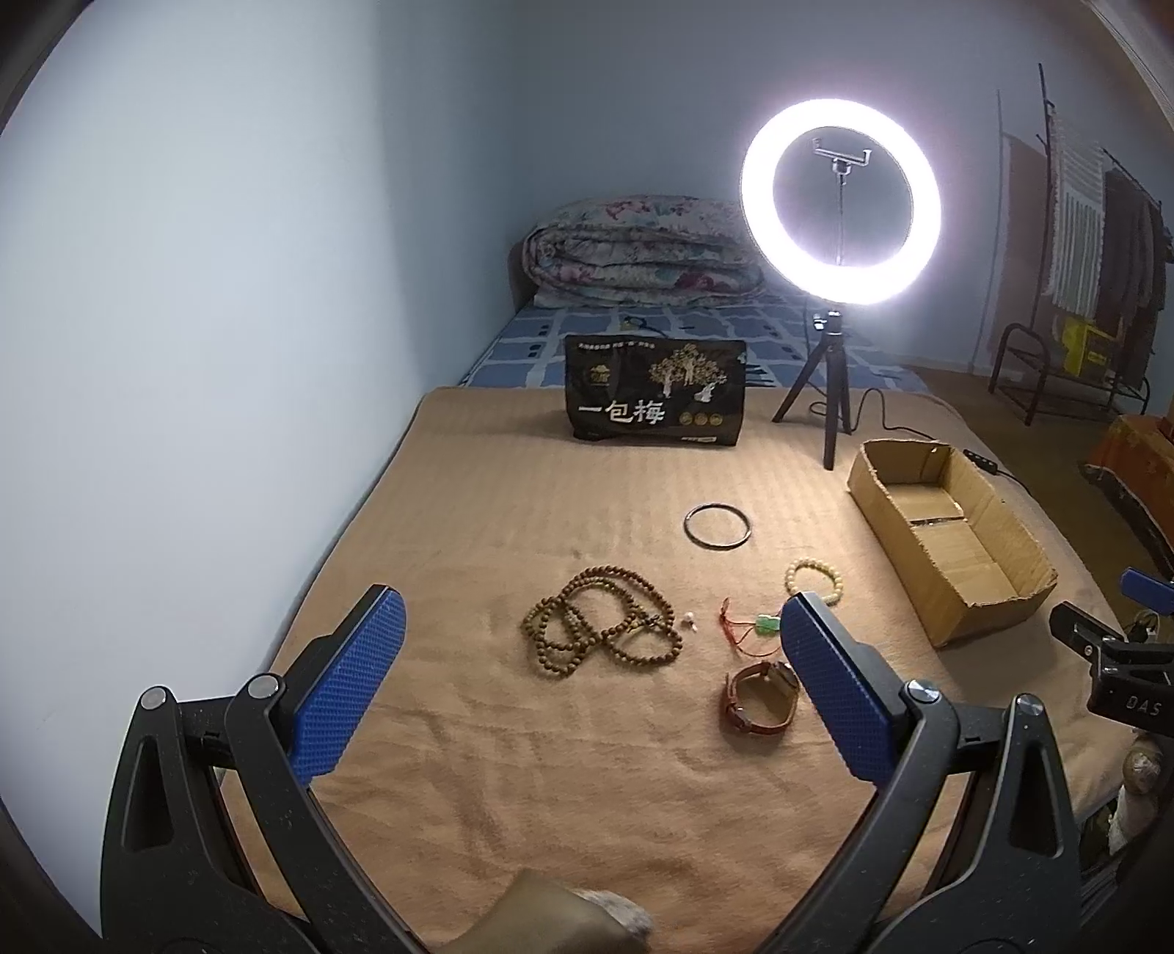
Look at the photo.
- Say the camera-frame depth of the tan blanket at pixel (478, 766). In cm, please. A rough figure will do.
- Approximately 26 cm.
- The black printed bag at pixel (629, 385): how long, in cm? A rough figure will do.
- 24 cm.
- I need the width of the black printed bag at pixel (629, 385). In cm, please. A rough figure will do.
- roughly 13 cm
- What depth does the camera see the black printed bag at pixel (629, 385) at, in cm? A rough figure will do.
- That's 58 cm.
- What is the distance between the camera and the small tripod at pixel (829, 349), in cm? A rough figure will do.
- The depth is 53 cm.
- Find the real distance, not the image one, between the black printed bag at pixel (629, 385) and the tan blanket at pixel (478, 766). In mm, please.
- Roughly 469 mm.
